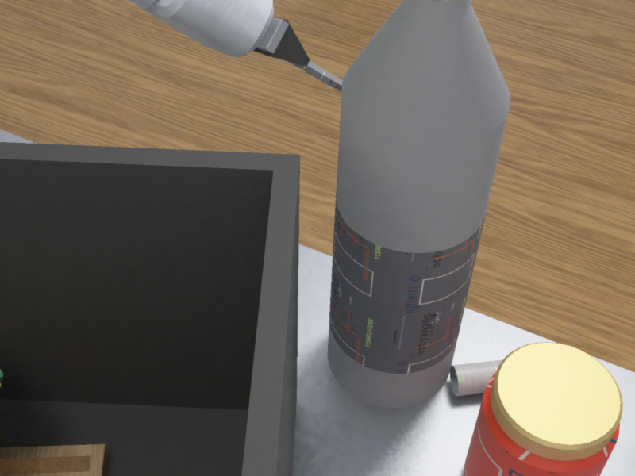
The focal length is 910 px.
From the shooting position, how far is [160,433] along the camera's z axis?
1.940 ft

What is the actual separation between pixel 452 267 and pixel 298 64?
0.658 feet

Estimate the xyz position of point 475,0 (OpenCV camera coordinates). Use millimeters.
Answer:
(393, -593, 2261)

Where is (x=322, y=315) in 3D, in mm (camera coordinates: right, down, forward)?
(4, 57, 666)

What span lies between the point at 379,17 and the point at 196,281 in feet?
5.88

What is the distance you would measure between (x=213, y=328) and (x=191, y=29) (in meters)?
0.18

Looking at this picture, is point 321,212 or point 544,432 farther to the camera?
point 321,212

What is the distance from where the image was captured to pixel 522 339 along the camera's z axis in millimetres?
655

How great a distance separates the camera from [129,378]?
58.3 centimetres

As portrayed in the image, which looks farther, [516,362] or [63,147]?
[516,362]

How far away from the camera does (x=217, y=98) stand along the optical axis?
1.97 metres

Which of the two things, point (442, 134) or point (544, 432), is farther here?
point (544, 432)

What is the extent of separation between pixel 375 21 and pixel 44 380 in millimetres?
1743

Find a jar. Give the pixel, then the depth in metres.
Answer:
(546, 415), 0.487 metres

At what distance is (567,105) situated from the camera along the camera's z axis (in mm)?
1978

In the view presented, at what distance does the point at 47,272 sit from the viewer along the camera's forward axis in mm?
510

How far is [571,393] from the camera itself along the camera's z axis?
497 mm

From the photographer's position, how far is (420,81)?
434mm
